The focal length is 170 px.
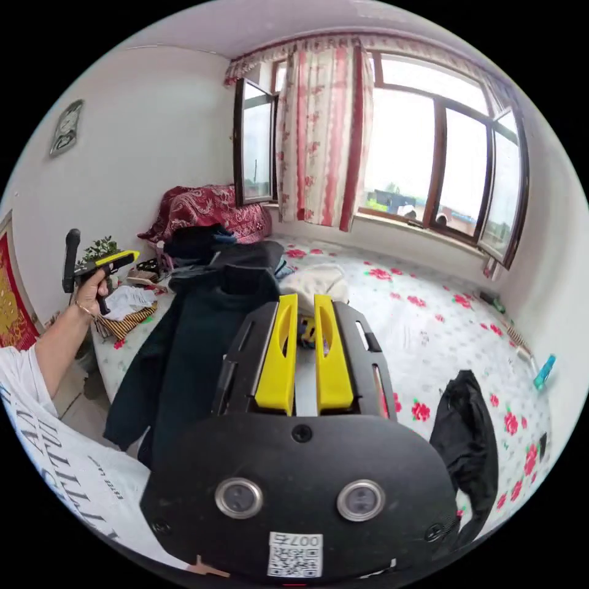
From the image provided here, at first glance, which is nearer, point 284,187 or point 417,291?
point 417,291

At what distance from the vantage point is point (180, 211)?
46.33 inches

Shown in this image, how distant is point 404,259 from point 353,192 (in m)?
0.819

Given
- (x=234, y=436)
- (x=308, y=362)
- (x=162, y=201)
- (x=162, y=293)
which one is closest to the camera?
(x=234, y=436)

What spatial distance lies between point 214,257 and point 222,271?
225 millimetres

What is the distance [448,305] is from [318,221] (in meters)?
1.407

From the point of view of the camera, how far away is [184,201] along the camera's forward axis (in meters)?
1.180

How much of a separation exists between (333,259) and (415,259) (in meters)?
0.869

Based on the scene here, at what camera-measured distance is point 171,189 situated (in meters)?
1.283

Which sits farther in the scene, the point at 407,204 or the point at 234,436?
the point at 407,204

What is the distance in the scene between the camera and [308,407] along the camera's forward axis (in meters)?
0.487

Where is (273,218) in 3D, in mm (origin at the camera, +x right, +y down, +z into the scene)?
(-275, -1016, 1991)

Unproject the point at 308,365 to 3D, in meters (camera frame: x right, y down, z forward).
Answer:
(0.049, 0.244, 0.623)

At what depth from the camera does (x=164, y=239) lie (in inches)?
48.72

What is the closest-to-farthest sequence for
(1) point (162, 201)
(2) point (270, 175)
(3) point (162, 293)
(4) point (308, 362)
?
(4) point (308, 362) < (3) point (162, 293) < (1) point (162, 201) < (2) point (270, 175)

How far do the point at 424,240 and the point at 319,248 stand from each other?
1063mm

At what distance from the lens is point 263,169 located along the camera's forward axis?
173.3 centimetres

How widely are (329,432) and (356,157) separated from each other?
179.2 centimetres

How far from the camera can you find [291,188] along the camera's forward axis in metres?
1.519

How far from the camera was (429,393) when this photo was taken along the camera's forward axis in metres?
0.491

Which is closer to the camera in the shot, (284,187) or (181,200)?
(181,200)

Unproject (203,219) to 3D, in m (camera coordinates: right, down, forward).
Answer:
(-0.831, -0.722, 1.319)

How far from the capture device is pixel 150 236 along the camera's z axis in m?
1.232
